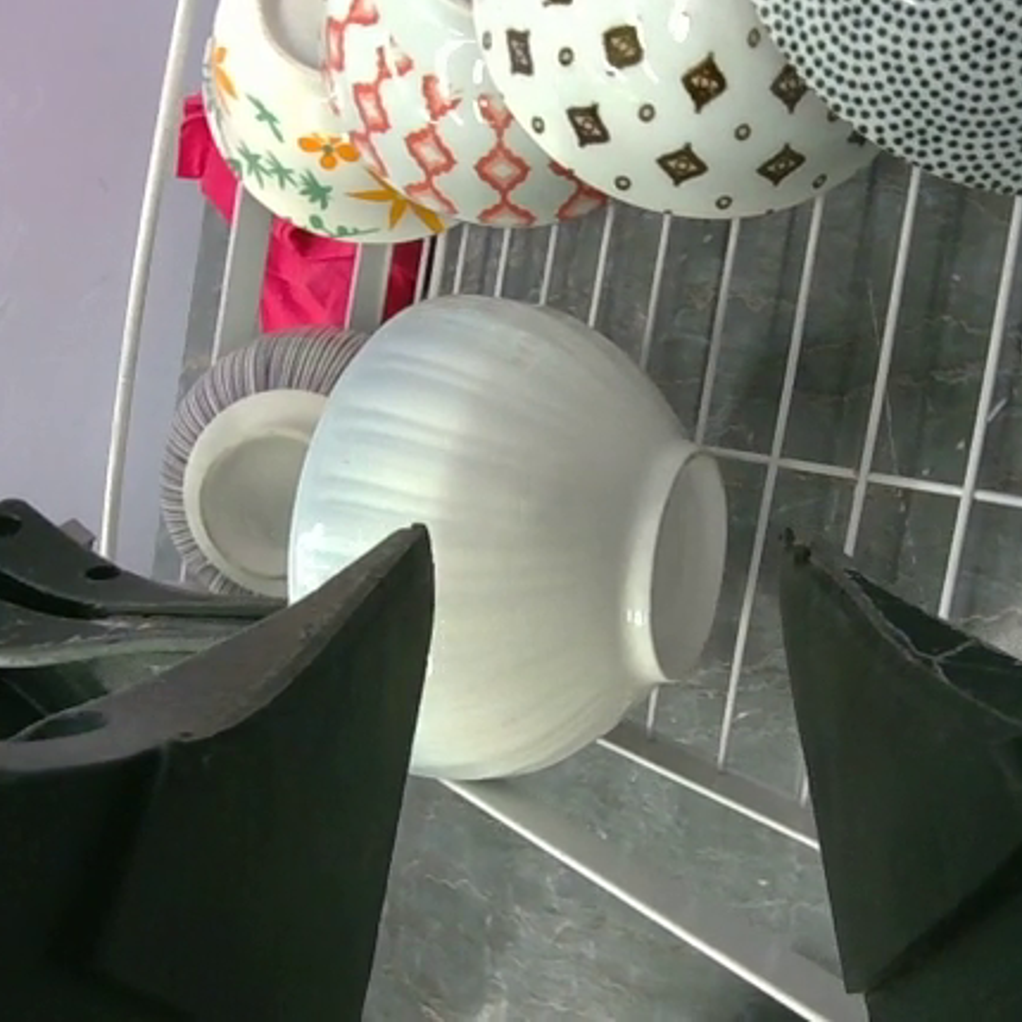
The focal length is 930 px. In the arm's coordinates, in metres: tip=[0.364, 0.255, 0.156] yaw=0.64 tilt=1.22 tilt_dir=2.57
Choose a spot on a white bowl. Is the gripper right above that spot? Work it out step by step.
White bowl: at (486, 421)
Where the gripper would land: (974, 583)
Gap right in the image ≈ -0.036 m
Gap up in the image ≈ 0.028 m
Image right, in the arm's axes = (cos(yaw), sin(yaw)) = (cos(0.64), sin(0.64)) = (0.802, 0.597)
Image up, in the arm's axes = (-sin(yaw), cos(yaw)) = (-0.597, 0.802)
Move = gap right × image right + gap up × image up = -0.036 × (0.802, 0.597) + 0.028 × (-0.597, 0.802) = (-0.046, 0.001) m
New position = tip + move = (0.364, 0.255) + (-0.046, 0.001) = (0.318, 0.256) m
Length of the move = √((-0.046)² + 0.001²) = 0.046 m
Lined up (within 0.02 m)? 0.046 ≥ 0.02, so no
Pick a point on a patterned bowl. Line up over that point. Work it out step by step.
Patterned bowl: at (628, 48)
Where the gripper would land: (974, 583)
Gap right in the image ≈ -0.010 m
Gap up in the image ≈ 0.105 m
Image right, in the arm's axes = (cos(yaw), sin(yaw)) = (cos(0.64), sin(0.64)) = (0.802, 0.597)
Image up, in the arm's axes = (-sin(yaw), cos(yaw)) = (-0.597, 0.802)
Move = gap right × image right + gap up × image up = -0.010 × (0.802, 0.597) + 0.105 × (-0.597, 0.802) = (-0.071, 0.078) m
New position = tip + move = (0.364, 0.255) + (-0.071, 0.078) = (0.293, 0.333) m
Length of the move = √((-0.071)² + 0.078²) = 0.105 m
Lined up to begin with (within 0.02 m)? 0.105 ≥ 0.02, so no
